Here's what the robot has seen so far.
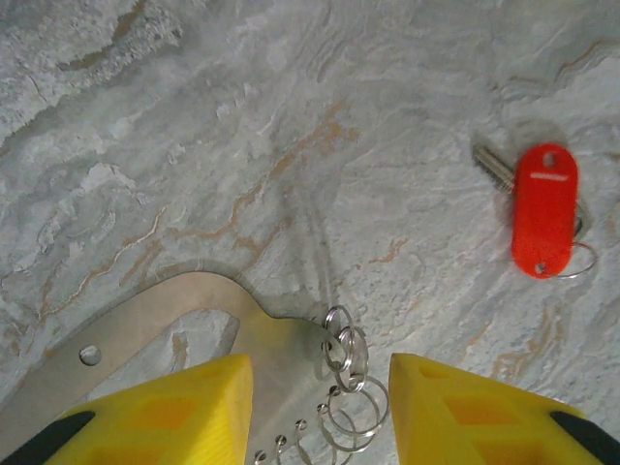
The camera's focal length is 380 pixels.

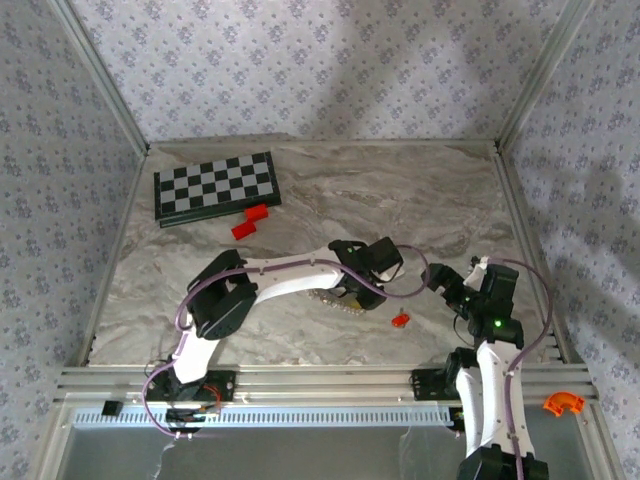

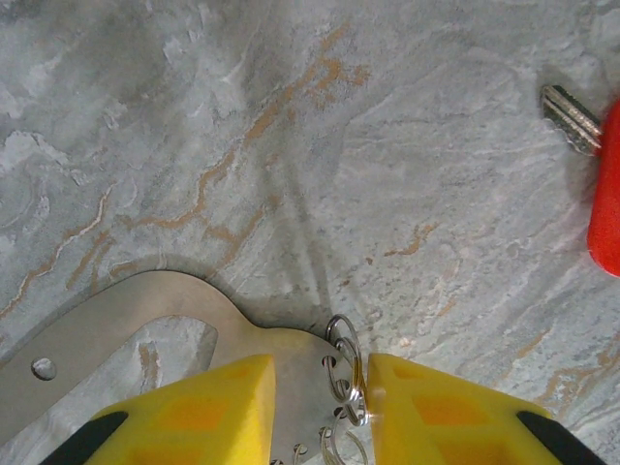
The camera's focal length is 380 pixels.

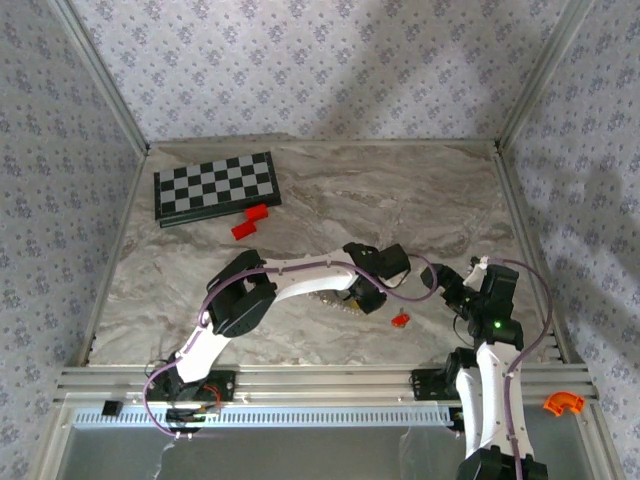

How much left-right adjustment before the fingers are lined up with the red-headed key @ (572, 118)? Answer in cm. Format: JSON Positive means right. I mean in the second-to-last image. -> {"right_cm": 6.2}
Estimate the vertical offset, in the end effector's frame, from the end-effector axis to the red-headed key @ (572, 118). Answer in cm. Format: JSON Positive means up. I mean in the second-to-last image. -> {"up_cm": 5.7}
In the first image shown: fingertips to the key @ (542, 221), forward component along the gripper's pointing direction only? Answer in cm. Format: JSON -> {"result_cm": 5.6}
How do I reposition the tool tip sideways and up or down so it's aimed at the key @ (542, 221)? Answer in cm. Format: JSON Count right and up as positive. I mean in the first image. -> {"right_cm": 7.9, "up_cm": 1.7}
